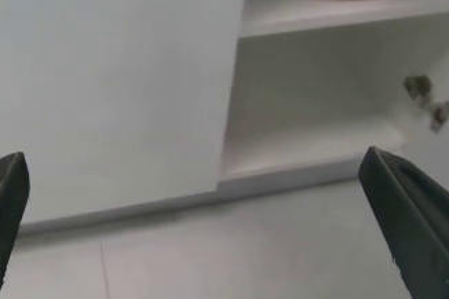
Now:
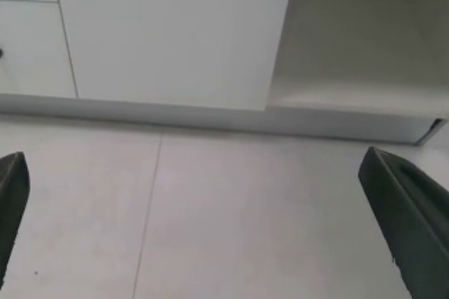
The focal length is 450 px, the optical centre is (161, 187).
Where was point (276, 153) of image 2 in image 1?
[232, 224]
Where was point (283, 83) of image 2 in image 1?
[225, 151]
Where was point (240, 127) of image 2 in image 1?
[184, 203]
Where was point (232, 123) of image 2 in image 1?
[175, 202]
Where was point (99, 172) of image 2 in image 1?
out of view
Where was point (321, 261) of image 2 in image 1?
out of view
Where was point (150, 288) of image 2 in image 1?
out of view
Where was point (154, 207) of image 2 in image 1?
out of view
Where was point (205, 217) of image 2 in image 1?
out of view
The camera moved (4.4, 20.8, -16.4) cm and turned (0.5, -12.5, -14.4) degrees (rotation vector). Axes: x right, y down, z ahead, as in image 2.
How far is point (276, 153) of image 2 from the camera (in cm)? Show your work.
Match in image 1: (232, 224)
Lens distortion: small
With the camera's turn undone = (232, 224) rotated by (-0.5, 12.5, 14.4) degrees = (324, 260)
Shift in y = 260 - 153 = 107 px
Pixels from centre = 260 - 187 = 73 px
Depth = (focal length * move down - pixels from centre * move ahead) / shift = (450 * 20.8 - 73 * (-16.4)) / 107 = (9360 - (-1197.2)) / 107 = 10557.2 / 107 = 98.7 cm
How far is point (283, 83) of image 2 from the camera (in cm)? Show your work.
Match in image 1: (225, 151)
Lens distortion: small
With the camera's turn undone = (225, 151) rotated by (-0.5, 12.5, 14.4) degrees = (336, 184)
Shift in y = 184 - 83 = 101 px
Pixels from centre = 184 - 187 = -3 px
Depth = (focal length * move down - pixels from centre * move ahead) / shift = (450 * 20.8 - (-3) * (-16.4)) / 101 = (9360 - 49.2) / 101 = 9310.8 / 101 = 92.2 cm
